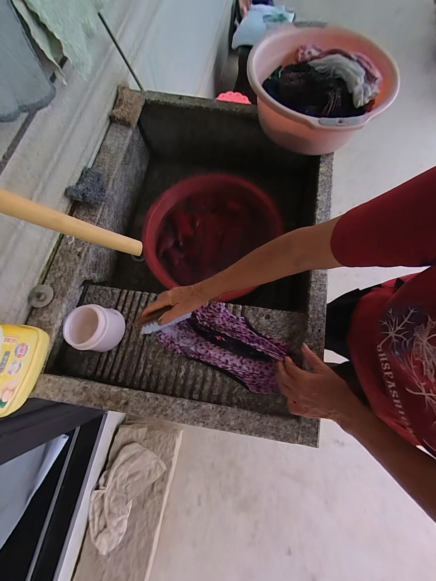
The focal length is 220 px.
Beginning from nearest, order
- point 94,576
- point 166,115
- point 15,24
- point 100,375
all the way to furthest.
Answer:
point 15,24
point 100,375
point 166,115
point 94,576

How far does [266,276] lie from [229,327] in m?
0.16

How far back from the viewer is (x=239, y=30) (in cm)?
121.1

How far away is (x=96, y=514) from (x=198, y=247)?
43.45 inches

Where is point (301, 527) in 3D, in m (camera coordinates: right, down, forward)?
(0.385, 1.080, 0.960)

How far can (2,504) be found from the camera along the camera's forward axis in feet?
2.71

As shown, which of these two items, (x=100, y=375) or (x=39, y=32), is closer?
(x=39, y=32)

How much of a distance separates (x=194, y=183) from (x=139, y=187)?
0.760 feet

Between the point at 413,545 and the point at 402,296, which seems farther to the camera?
the point at 413,545

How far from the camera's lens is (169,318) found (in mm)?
433

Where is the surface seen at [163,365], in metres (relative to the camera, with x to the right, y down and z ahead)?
(-0.119, 0.167, 0.493)

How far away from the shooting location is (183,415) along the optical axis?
39.7 cm

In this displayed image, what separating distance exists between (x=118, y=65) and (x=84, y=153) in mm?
241

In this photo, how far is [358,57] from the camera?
0.46m

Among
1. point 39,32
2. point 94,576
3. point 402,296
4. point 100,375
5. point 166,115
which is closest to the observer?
point 402,296

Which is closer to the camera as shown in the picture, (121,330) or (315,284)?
(315,284)

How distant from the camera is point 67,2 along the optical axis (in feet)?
1.21

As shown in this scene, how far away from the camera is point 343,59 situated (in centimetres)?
47.9

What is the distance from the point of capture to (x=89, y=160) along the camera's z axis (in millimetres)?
548

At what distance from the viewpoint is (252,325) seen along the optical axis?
47.9 cm

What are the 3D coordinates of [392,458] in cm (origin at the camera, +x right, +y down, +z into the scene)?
(23.8, 22.8, 28.0)

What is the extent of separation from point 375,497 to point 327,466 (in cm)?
21.9

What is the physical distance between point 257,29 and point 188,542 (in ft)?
8.77
